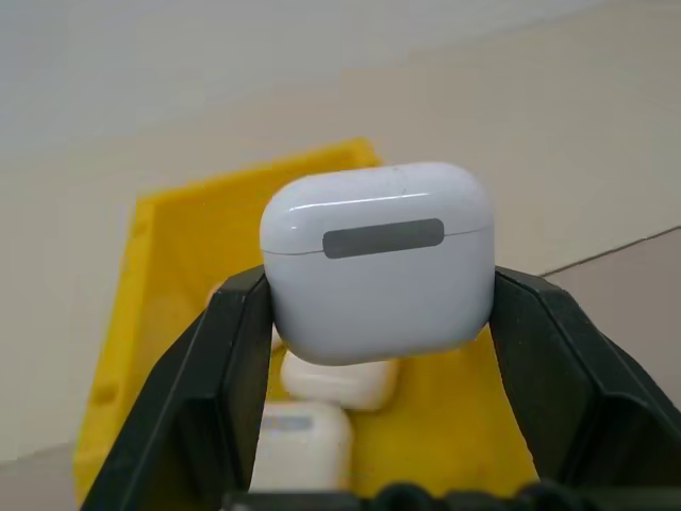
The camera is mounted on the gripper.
Input: What's the range from the camera to the white case (metres)? Digits only.
Output: 0.087
Input: Measure the width of the white case from the image. Report lengths in metres. Digits only.
Output: 0.049
Input: What distance is there between the white case and the bin (metres)? Digits only.
Output: 0.139
Input: How far away from the viewer does the bin sit (metres)? Digits only.
Output: 0.197
